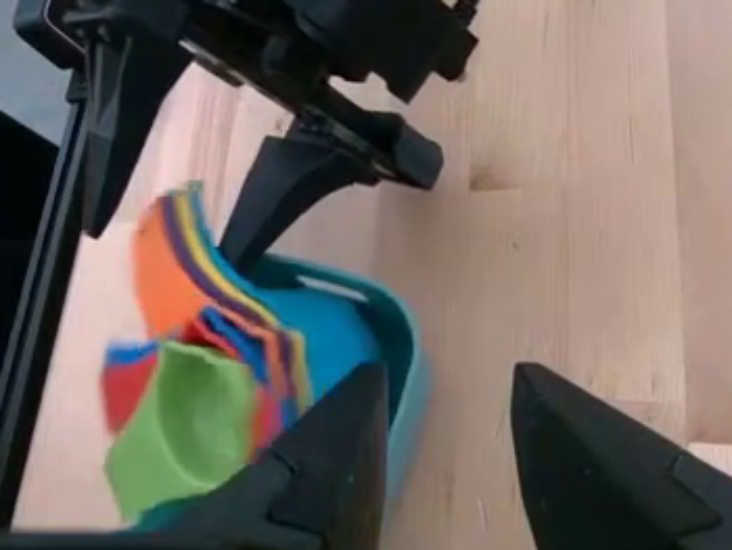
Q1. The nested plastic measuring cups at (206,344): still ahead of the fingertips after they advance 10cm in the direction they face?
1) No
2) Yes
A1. 2)

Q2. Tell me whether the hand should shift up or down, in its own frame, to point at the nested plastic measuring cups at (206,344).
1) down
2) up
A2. 1)

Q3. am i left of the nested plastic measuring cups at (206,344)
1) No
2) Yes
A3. 1)

